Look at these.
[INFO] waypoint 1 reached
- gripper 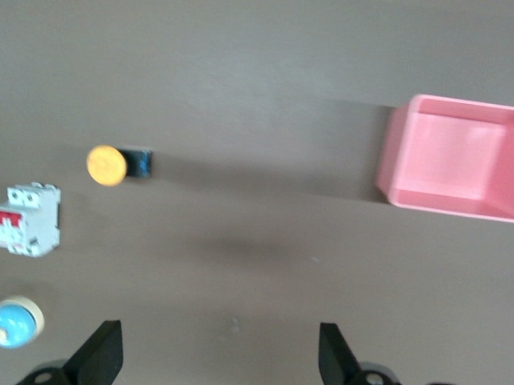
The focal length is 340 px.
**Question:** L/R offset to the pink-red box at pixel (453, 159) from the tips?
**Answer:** Right: 258 millimeters

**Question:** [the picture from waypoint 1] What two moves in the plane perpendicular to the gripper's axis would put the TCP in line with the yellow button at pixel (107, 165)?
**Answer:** Left: 124 millimeters and up: 84 millimeters

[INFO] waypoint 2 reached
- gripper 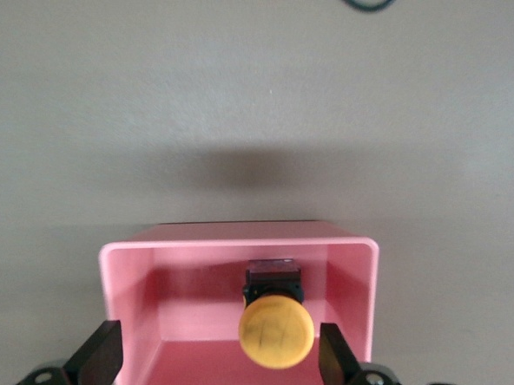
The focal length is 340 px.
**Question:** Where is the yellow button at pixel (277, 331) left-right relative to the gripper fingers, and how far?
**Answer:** Right: 27 millimeters

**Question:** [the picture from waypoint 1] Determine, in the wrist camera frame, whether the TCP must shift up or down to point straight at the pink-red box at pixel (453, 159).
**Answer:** Up

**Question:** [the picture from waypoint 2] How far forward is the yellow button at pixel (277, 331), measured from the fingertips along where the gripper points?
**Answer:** 6 millimeters

